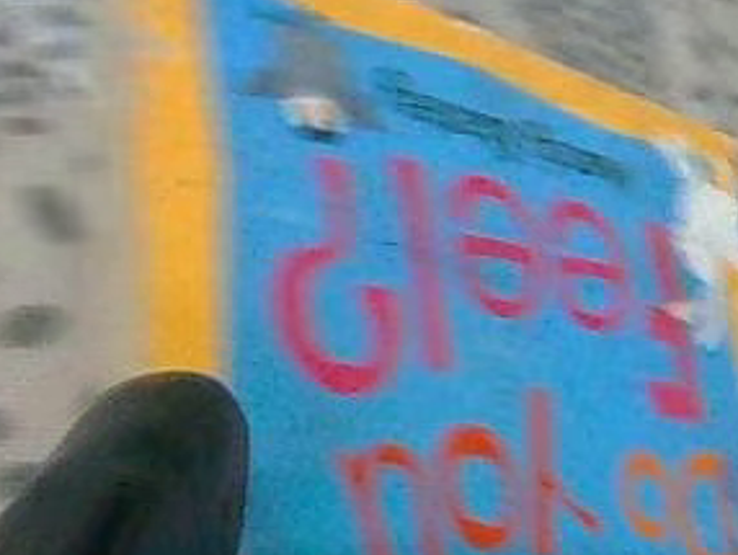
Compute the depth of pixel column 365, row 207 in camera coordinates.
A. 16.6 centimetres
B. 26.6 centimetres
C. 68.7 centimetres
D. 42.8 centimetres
A

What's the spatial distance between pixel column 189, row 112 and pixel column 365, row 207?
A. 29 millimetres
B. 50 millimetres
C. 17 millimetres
A

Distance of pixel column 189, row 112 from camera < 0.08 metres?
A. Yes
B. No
B

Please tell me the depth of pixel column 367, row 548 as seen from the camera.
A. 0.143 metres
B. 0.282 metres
A

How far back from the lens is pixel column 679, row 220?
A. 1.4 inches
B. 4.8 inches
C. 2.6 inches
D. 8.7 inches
D

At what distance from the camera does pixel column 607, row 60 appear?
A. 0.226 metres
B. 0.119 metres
A

